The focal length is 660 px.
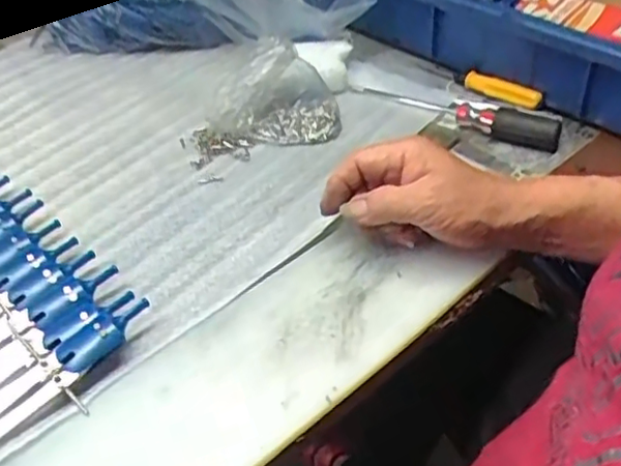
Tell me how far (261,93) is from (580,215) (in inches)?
9.79

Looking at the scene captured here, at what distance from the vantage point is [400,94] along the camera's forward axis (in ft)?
1.859

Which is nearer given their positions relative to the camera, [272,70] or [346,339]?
[346,339]

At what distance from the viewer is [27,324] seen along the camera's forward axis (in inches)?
15.09

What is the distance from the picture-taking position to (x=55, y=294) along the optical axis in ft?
1.306

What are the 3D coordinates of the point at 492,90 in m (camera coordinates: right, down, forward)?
(0.150, -0.118, 0.547)

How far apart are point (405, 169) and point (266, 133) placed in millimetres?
166

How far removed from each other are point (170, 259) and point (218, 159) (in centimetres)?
10.3

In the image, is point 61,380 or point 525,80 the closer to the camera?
point 61,380

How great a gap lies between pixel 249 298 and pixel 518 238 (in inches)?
6.56

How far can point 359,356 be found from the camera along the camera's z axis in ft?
1.211

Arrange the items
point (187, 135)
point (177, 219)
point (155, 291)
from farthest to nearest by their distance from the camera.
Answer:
point (187, 135) > point (177, 219) > point (155, 291)

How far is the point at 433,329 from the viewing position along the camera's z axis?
1.305 feet

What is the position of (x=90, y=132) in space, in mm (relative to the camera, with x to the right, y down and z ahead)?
(-180, -83, 541)

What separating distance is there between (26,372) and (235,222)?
16.6cm

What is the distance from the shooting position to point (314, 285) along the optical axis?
40.9 centimetres

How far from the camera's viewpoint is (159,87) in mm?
566

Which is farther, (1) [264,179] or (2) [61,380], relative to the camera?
(1) [264,179]

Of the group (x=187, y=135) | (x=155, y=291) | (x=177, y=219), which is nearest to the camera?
(x=155, y=291)

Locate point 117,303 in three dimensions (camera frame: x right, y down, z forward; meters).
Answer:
(-0.115, 0.042, 0.392)

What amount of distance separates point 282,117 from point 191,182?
92mm

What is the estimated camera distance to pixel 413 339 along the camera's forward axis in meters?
0.385

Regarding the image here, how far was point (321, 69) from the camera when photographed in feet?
1.780
